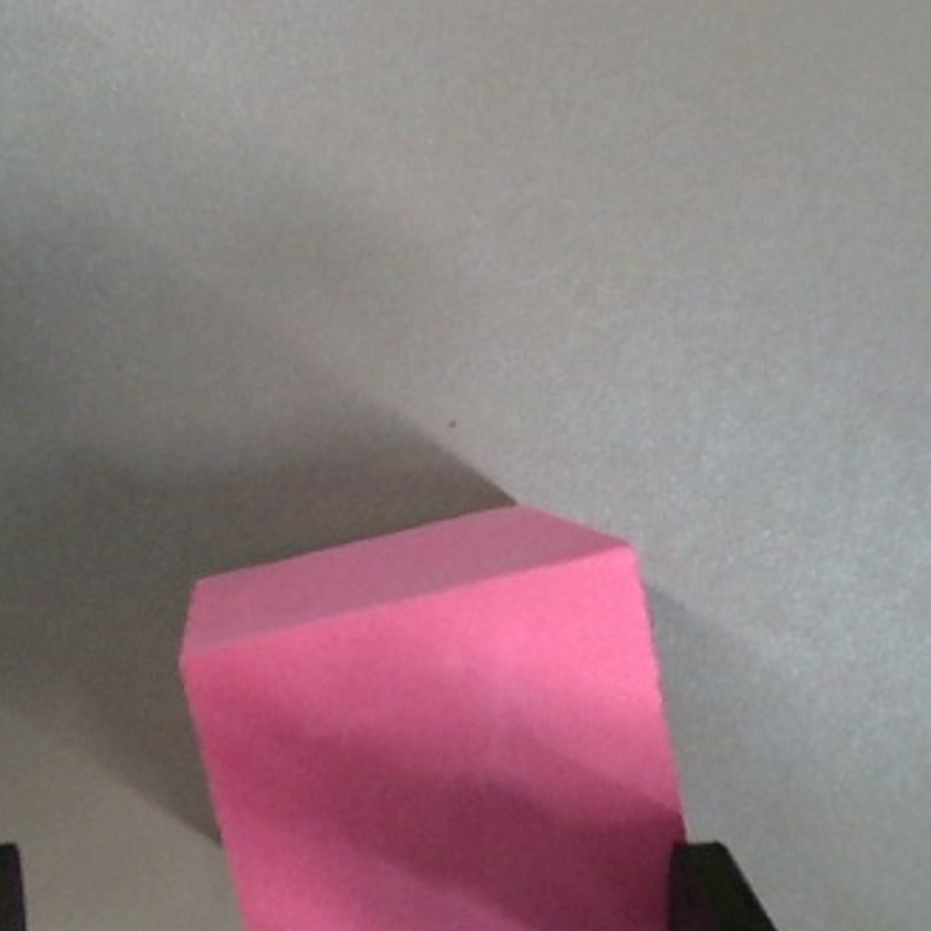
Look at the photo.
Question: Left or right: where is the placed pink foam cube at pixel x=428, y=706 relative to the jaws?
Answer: right

